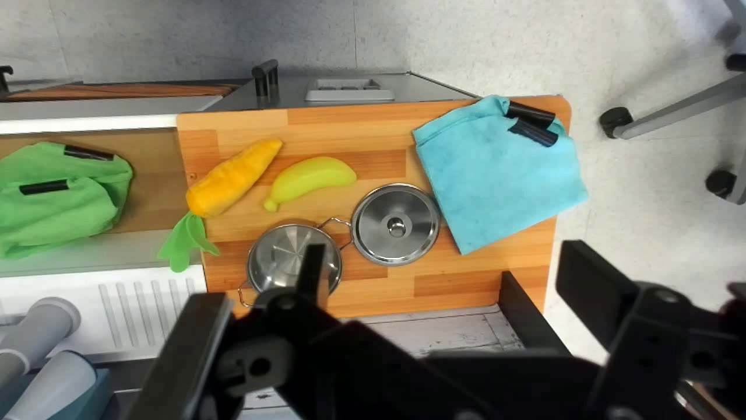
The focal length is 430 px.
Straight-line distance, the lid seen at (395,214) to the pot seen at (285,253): 0.127 m.
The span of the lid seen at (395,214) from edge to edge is 0.097 m.
